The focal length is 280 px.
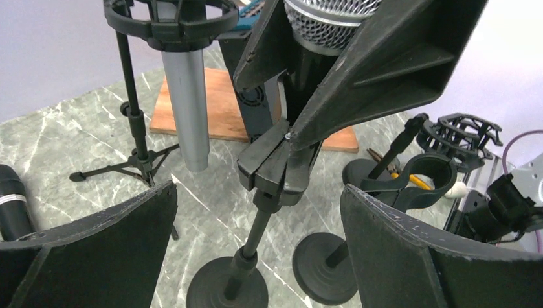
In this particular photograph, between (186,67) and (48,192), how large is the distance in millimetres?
358

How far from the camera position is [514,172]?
0.444 metres

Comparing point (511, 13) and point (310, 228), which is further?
point (511, 13)

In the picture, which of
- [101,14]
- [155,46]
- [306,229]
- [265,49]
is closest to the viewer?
[265,49]

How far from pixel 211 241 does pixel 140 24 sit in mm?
333

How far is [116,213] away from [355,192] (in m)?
0.097

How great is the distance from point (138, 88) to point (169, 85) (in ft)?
1.401

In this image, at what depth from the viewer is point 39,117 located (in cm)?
50.4

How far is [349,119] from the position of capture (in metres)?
0.135

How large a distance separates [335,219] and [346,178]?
0.313 ft

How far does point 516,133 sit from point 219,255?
29.48 inches

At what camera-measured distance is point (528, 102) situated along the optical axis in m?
0.630

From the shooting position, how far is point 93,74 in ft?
1.839

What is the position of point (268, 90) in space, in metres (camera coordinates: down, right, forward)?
(-0.075, -0.003, 0.329)

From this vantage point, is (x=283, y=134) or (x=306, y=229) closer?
(x=283, y=134)

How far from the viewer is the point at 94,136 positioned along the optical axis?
1.650ft

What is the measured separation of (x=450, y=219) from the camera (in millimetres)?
556

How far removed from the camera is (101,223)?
8.8cm

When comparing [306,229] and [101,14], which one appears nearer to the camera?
[306,229]

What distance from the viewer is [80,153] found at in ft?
1.558

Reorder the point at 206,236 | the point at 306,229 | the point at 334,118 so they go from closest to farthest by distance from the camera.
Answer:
the point at 334,118, the point at 206,236, the point at 306,229

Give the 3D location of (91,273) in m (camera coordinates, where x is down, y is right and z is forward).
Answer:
(0.033, -0.050, 0.077)

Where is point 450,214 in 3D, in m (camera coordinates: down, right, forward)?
(0.124, 0.363, 0.565)
